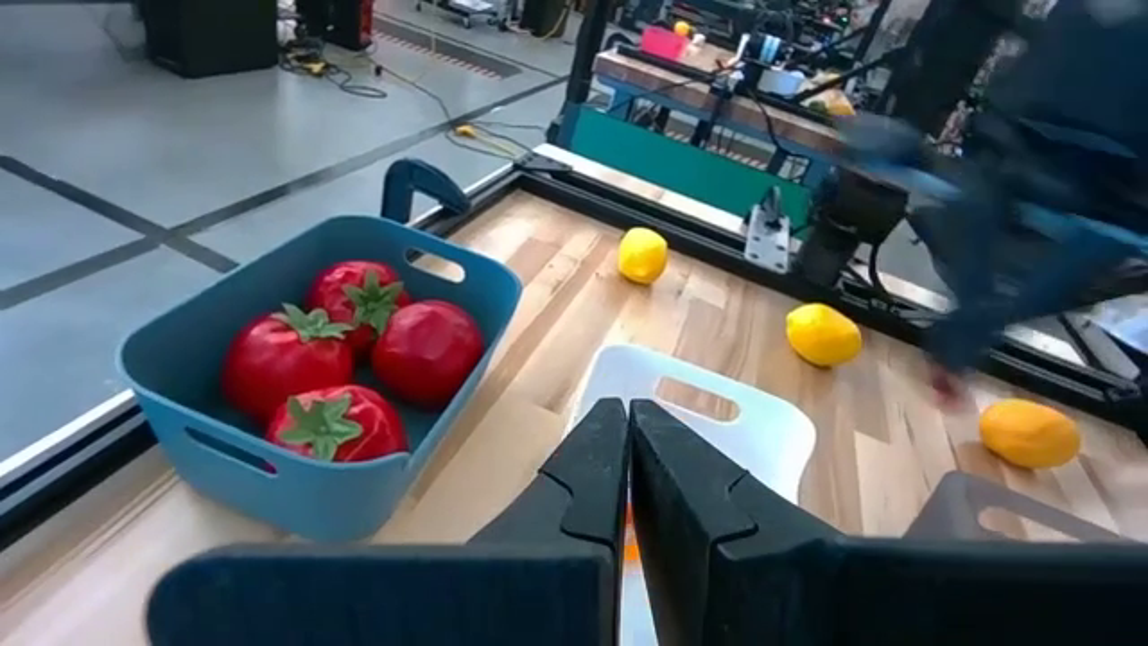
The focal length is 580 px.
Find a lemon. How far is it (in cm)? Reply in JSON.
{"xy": [643, 250], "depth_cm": 57.6}
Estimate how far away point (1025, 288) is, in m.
0.225
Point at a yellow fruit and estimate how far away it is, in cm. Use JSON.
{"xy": [1030, 436], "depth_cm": 48.3}
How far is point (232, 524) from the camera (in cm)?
29.0
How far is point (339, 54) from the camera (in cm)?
393.5
